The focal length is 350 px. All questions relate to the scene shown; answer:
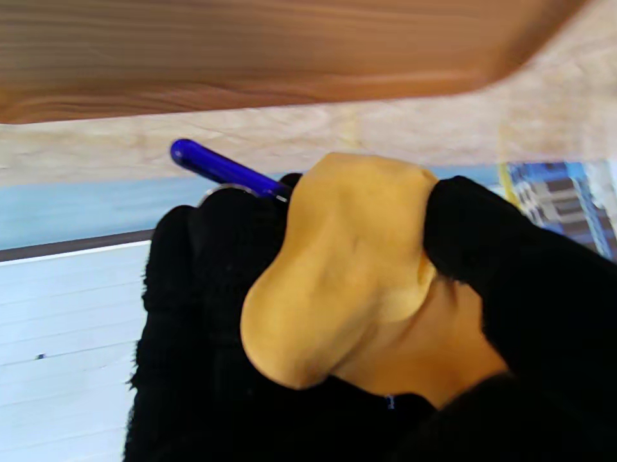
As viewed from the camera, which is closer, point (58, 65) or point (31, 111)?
point (58, 65)

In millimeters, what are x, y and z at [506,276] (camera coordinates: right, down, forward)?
(37, 9, 63)

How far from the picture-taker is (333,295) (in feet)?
0.243

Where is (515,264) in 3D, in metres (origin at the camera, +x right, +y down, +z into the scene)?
(0.039, 0.006, 0.064)

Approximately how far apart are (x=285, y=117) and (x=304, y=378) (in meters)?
0.211

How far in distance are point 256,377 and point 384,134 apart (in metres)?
0.261

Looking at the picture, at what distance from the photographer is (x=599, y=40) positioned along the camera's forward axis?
17.8 cm

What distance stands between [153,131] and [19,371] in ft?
0.936

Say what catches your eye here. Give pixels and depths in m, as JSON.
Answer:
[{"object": "tray", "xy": [213, 51], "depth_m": 0.159}, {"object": "orange wrap", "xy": [342, 256], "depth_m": 0.077}]

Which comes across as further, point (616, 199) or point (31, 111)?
point (616, 199)

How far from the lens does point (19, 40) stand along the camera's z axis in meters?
0.149

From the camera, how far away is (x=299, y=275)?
7.3 centimetres

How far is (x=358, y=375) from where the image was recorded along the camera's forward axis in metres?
0.084

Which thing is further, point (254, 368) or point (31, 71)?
point (31, 71)

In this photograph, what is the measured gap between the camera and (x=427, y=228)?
8.5 cm

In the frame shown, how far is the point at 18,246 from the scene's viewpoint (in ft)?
1.247

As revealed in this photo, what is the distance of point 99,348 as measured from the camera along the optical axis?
0.363 m

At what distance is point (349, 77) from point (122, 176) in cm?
27.0
